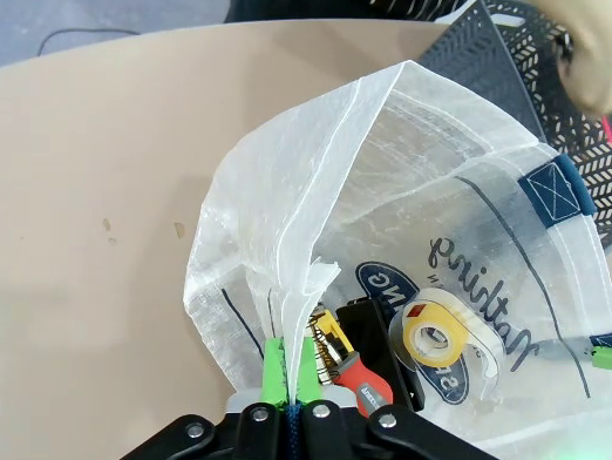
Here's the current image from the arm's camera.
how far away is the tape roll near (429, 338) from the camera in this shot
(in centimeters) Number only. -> 25.4
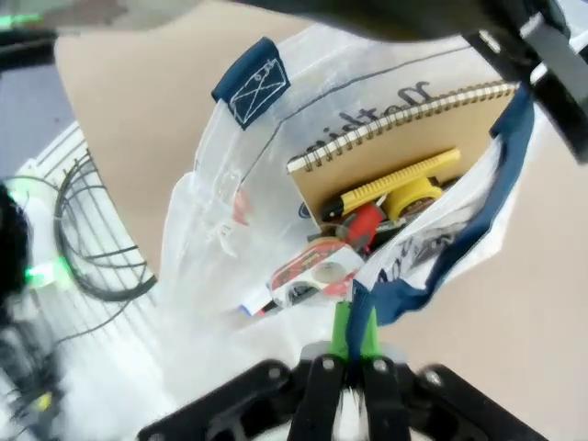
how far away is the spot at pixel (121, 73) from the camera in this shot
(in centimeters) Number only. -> 34.0
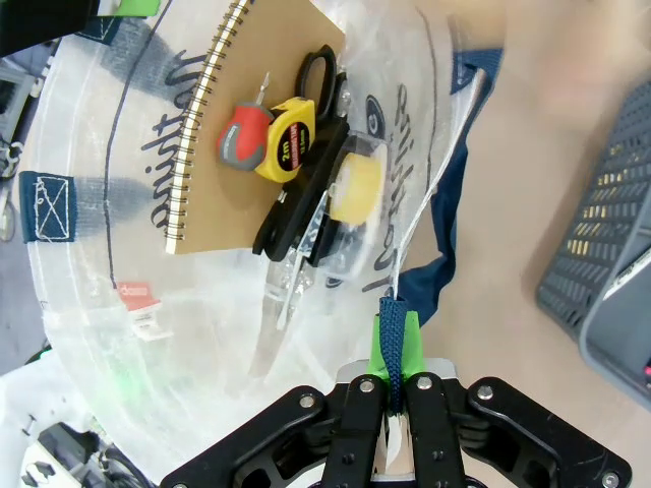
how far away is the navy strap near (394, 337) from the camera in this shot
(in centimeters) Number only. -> 12.4
